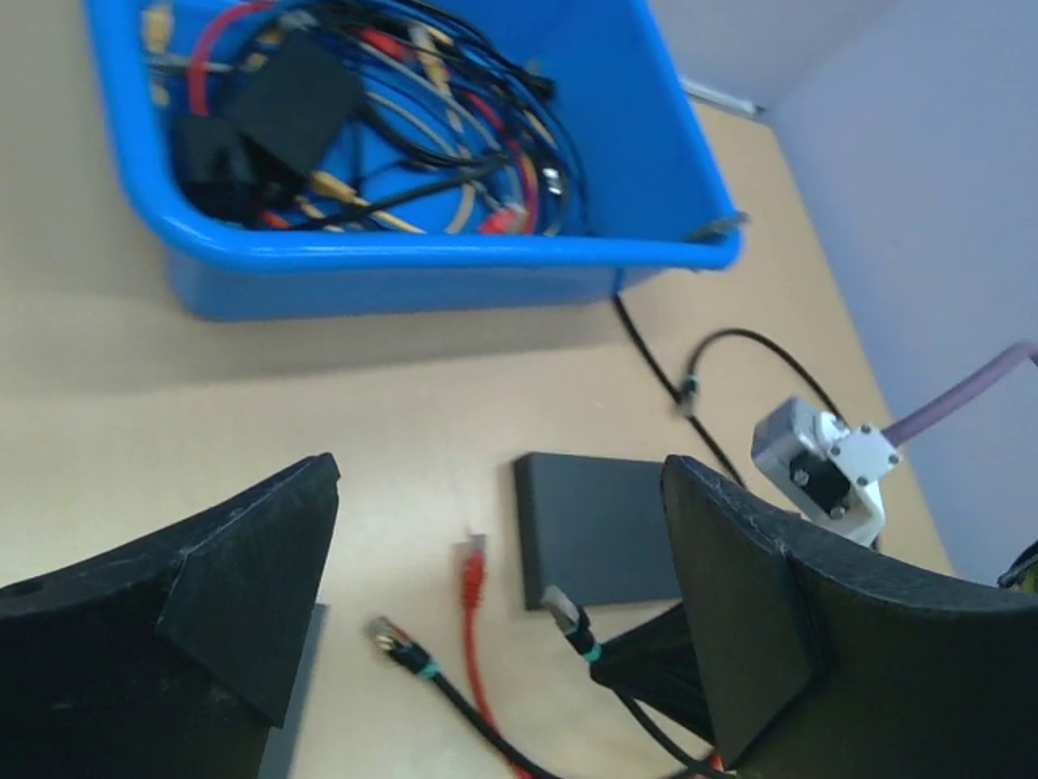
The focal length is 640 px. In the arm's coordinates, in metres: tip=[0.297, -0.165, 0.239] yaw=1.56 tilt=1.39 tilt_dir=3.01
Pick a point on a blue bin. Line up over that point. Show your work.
Blue bin: at (654, 179)
Where the gripper would land: (272, 601)
Gap right in the image: about 0.217 m
Gap up in the image: about 0.324 m
Image right, in the arm's axes = (cos(yaw), sin(yaw)) = (cos(1.56), sin(1.56)) = (0.011, 1.000)
Image up, in the arm's axes = (-sin(yaw), cos(yaw)) = (-1.000, 0.011)
Move = gap right * image right + gap up * image up = 0.217 * (0.011, 1.000) + 0.324 * (-1.000, 0.011) = (-0.322, 0.221) m
New position = tip + move = (0.297, -0.165) + (-0.322, 0.221) = (-0.025, 0.056) m
Distance to move = sqrt((-0.322)^2 + 0.221^2) = 0.391 m
Lined up before the move (within 0.02 m)? 0.391 >= 0.02, so no
